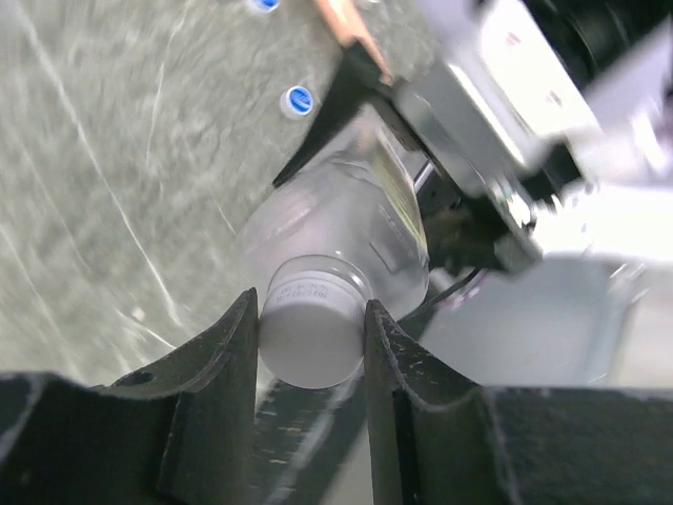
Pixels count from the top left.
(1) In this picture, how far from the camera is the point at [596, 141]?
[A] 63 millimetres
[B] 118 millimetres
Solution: B
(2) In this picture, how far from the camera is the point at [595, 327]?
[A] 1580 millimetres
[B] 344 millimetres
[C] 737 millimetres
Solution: C
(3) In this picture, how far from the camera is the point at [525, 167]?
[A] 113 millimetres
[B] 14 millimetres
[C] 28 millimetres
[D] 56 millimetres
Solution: A
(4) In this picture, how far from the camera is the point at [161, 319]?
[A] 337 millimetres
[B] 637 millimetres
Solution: A
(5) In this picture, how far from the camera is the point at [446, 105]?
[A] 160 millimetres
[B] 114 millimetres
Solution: B
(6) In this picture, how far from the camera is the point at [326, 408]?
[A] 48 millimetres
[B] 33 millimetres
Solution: B
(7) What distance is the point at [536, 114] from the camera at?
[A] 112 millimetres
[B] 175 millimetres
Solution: A
